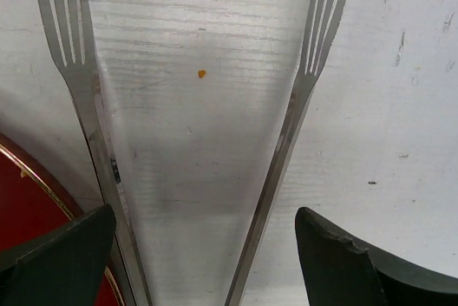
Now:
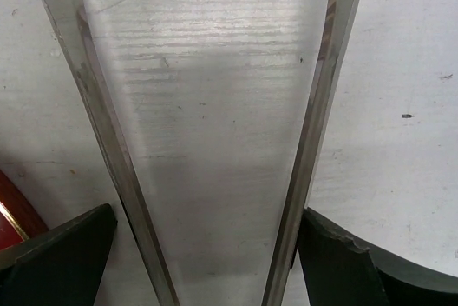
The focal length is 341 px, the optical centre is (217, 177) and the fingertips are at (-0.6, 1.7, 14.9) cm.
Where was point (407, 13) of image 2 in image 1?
[378, 108]
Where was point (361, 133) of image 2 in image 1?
[336, 192]
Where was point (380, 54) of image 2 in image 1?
[355, 136]
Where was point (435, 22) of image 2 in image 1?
[399, 116]
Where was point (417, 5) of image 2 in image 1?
[386, 103]
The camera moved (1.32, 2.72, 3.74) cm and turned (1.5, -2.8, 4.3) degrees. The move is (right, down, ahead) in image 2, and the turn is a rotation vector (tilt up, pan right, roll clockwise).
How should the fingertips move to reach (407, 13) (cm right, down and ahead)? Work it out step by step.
Same point in image 1: (378, 108)
Lens distortion: small
Without the rotation = (378, 108) rotated by (-1.5, 2.8, -4.3) degrees = (392, 103)
Disparity in y = 103 - 13 = 90 px
Pixels from centre = 103 - 177 = -74 px
Depth = (focal length × move down - pixels from centre × move ahead) / disparity = (341 × 2.72 - (-74) × 3.74) / 90 = (927.52 - (-276.76)) / 90 = 1204.28 / 90 = 13.4 cm
Right of the camera = (x - centre x) × depth / focal length = (407 - 217) × 13.4 / 341 = 7.5 cm
Down from the camera = (y - centre y) × depth / focal length = (13 - 177) × 13.4 / 341 = -6.4 cm
Offset = (right, down, depth) - fingertips = (7.5, -6.4, 13.4) - (-0.6, 1.7, 14.9) = (8.1, -8.1, -1.5) cm
Between the fingers? no
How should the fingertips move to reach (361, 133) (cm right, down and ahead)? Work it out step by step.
Same point in image 1: (336, 192)
Lens distortion: small
Without the rotation = (336, 192) rotated by (-1.5, 2.8, -4.3) degrees = (356, 192)
Disparity in y = 192 - 133 = 59 px
Pixels from centre = 192 - 177 = 15 px
Depth = (focal length × move down - pixels from centre × move ahead) / disparity = (341 × 2.72 - 15 × 3.74) / 59 = (927.52 - 56.1) / 59 = 871.42 / 59 = 14.8 cm
Right of the camera = (x - centre x) × depth / focal length = (361 - 217) × 14.8 / 341 = 6.2 cm
Down from the camera = (y - centre y) × depth / focal length = (133 - 177) × 14.8 / 341 = -1.9 cm
Offset = (right, down, depth) - fingertips = (6.2, -1.9, 14.8) - (-0.6, 1.7, 14.9) = (6.8, -3.6, -0.1) cm
Between the fingers? no
